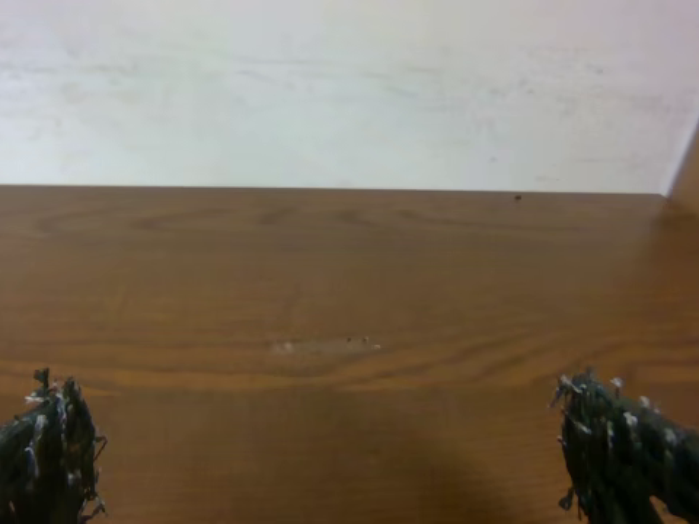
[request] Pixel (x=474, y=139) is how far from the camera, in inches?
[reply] 23.9 in.
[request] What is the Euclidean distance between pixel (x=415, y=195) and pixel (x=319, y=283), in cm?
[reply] 24.0 cm.
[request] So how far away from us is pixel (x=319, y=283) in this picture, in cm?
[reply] 43.2 cm.
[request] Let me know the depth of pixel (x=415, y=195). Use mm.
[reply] 617 mm.
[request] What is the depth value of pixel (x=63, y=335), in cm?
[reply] 34.6 cm.
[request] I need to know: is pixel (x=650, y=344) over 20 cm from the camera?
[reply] Yes.
